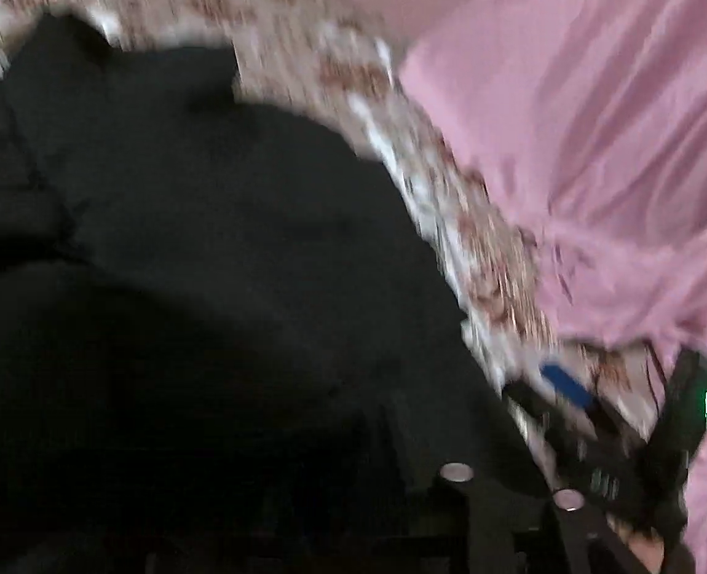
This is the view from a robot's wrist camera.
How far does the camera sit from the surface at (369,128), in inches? 19.9 inches
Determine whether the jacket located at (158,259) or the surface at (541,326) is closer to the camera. the jacket located at (158,259)
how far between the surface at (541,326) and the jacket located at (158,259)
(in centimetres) 41.9 centimetres
